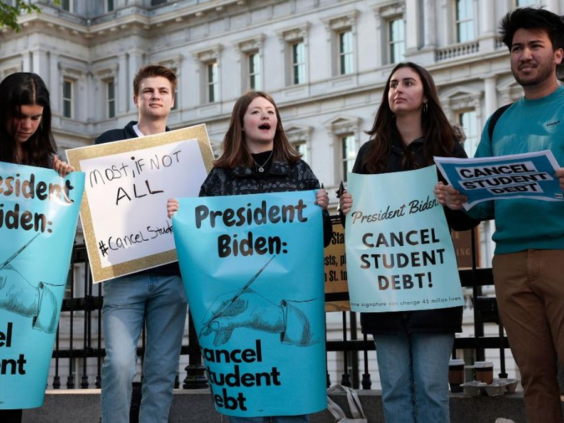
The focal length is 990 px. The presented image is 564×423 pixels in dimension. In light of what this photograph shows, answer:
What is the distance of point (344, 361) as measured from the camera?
6.29m

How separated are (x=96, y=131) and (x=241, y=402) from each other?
4073cm

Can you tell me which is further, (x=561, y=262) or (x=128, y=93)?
(x=128, y=93)

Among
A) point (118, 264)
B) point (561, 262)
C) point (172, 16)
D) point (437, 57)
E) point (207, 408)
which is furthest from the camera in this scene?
point (172, 16)

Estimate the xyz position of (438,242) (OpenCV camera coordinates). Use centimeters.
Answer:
(69, 13, 435)

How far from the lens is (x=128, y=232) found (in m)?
4.89

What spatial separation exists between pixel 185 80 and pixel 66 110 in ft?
22.0

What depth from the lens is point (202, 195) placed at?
15.2 ft

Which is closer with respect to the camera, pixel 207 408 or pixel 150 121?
pixel 150 121

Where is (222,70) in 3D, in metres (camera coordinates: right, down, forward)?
(-2.39, -5.70, 39.83)

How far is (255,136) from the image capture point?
453cm

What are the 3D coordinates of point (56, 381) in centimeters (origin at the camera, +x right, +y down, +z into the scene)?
(-177, 133, 770)

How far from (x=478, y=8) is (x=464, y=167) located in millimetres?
29729

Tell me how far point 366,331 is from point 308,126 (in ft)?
107

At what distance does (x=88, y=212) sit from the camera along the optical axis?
4.90m

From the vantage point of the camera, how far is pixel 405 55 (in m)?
34.0

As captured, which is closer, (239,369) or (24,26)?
(239,369)

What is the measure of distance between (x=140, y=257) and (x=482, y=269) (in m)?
2.03

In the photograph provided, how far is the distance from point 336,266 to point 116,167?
1.80 m

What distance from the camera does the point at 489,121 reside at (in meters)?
4.32

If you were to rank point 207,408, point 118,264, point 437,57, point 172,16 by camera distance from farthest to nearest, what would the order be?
point 172,16
point 437,57
point 207,408
point 118,264

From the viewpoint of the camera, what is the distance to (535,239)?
393cm

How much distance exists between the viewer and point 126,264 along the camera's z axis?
4.75m
